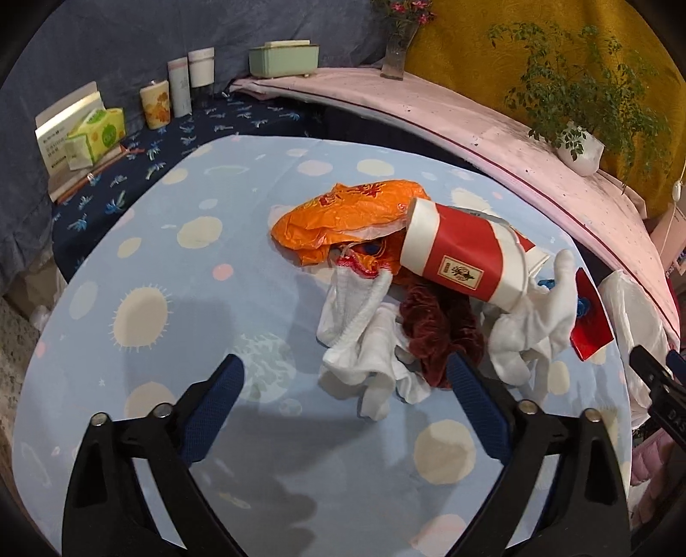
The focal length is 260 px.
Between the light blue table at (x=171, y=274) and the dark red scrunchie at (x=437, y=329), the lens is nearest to the dark red scrunchie.
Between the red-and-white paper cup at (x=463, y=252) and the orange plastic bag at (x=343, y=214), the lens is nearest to the red-and-white paper cup.
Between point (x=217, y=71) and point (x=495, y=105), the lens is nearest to point (x=217, y=71).
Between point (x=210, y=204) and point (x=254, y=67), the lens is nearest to point (x=210, y=204).
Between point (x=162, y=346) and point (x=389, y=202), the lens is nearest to point (x=162, y=346).
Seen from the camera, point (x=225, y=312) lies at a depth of 18.6 cm.
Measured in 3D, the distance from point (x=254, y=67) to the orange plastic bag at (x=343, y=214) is 76.2 cm.
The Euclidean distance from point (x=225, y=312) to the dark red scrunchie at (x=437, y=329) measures 15.1 cm.
